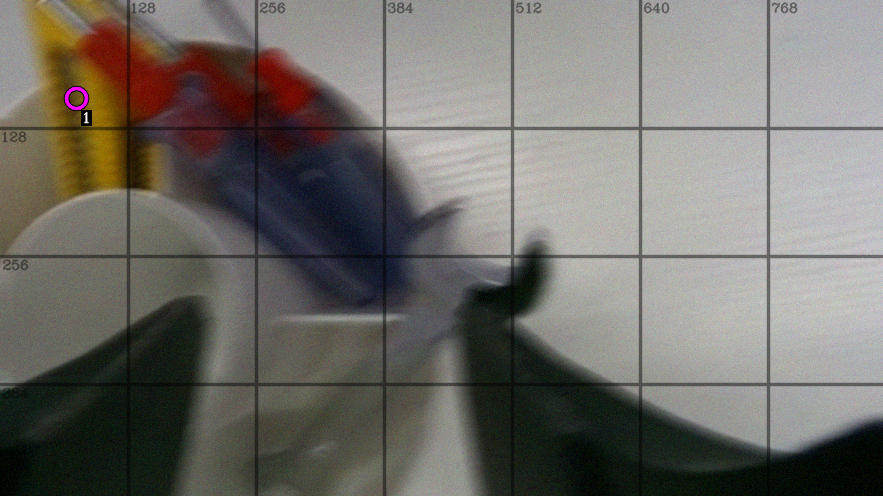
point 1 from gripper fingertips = 8.6 centimetres
